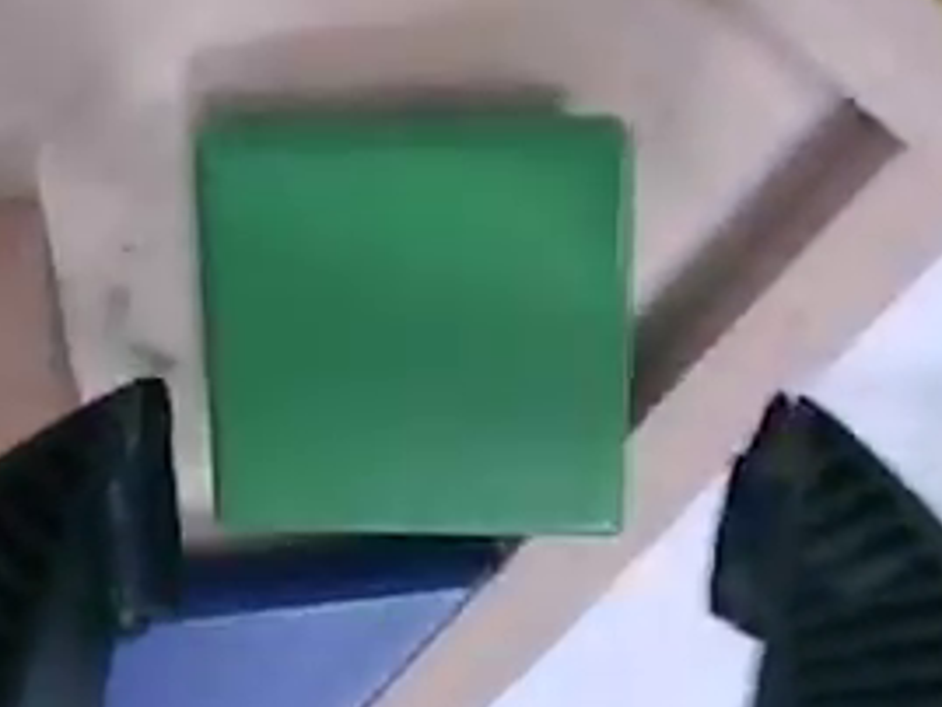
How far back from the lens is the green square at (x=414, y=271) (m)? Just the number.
0.129

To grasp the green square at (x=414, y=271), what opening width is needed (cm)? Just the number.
3.5

